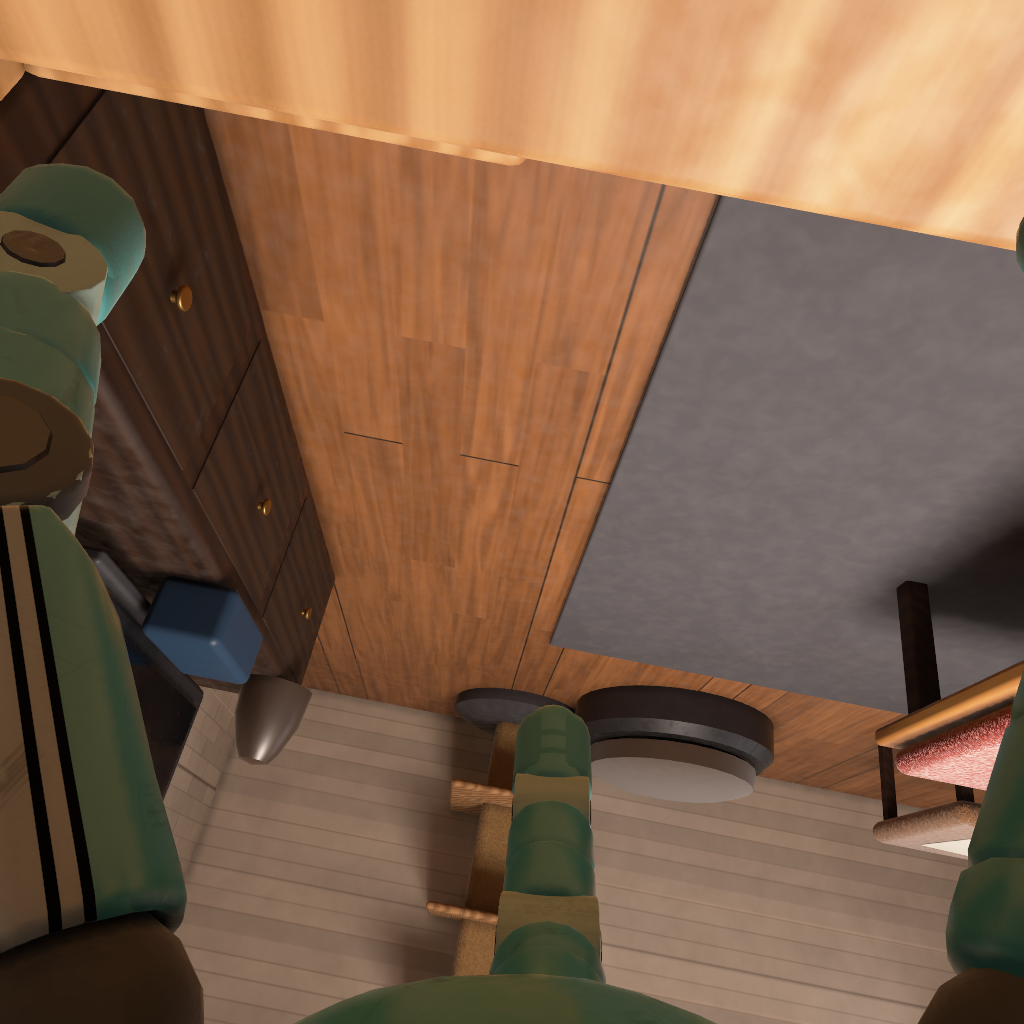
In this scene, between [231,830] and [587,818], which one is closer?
[587,818]

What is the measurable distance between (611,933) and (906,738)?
2291 millimetres

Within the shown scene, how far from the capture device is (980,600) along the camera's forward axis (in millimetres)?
1912

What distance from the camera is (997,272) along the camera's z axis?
1097mm

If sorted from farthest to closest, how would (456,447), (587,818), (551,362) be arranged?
1. (456,447)
2. (551,362)
3. (587,818)

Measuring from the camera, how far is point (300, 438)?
1.845m

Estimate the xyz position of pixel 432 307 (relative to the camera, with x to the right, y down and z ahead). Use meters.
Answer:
(-0.146, -0.377, 1.384)

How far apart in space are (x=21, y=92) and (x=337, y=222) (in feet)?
1.792

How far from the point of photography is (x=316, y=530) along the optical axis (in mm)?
2148

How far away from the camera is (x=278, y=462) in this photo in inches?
67.27

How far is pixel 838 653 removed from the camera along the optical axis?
2339 mm

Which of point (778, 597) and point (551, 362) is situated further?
point (778, 597)

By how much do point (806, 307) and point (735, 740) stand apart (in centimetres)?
209.4

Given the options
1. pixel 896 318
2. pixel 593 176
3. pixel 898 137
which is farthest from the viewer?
pixel 896 318

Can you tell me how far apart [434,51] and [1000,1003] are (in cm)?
29.7

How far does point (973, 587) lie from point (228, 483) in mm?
1757

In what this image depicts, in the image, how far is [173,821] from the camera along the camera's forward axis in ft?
10.316

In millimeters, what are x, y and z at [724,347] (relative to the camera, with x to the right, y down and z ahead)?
(372, -288, 1316)

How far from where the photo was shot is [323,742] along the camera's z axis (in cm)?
375.5

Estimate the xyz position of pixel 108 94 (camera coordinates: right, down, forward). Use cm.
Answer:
(-46.7, -48.3, 87.0)

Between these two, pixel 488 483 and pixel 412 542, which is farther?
pixel 412 542

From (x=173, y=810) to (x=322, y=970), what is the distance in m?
0.971

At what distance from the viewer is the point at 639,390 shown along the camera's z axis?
148.3 cm
